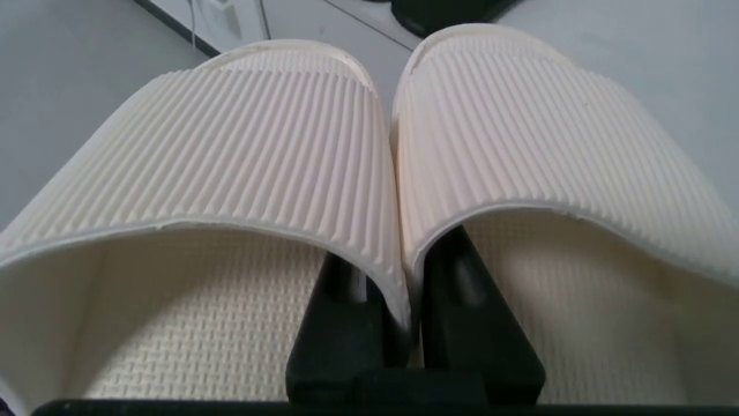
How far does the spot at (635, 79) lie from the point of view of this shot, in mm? The spot at (635, 79) sits about 378 millimetres away.
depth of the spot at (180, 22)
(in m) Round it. About 0.89 metres from the camera.
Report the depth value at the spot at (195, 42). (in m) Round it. Estimated at 0.92 metres.
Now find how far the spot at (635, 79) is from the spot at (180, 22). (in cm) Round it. Just about 94 centimetres.
